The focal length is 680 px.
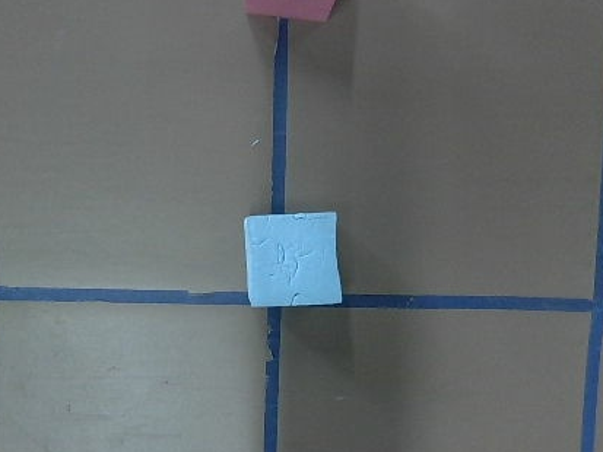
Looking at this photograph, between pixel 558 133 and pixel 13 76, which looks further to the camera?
pixel 558 133

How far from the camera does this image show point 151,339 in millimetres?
491

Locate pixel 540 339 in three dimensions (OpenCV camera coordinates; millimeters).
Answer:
(178, 85, 517)

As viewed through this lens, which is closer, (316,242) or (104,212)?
(316,242)

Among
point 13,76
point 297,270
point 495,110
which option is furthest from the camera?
point 495,110

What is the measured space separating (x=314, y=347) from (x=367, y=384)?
0.158 feet

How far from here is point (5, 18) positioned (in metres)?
0.48

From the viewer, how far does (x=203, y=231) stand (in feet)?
1.62

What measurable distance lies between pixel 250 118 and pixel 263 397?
206 millimetres

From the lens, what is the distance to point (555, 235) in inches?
20.39

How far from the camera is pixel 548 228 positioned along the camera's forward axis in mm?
517

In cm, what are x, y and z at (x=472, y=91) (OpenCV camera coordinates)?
(12.3, -9.7, 51.1)

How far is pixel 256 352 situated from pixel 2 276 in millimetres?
196

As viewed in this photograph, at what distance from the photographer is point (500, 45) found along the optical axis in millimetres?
513

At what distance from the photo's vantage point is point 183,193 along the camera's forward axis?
493 mm

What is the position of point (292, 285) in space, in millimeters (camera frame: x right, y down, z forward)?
(-6, 39, 445)

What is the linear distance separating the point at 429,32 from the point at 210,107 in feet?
0.55

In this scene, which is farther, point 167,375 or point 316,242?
point 167,375

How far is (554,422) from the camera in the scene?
0.52 meters

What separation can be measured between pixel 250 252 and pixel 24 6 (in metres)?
0.24

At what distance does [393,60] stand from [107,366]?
307 mm

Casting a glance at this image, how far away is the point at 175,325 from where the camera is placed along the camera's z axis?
49.3 centimetres

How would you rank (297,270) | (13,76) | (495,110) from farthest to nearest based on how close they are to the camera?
1. (495,110)
2. (13,76)
3. (297,270)
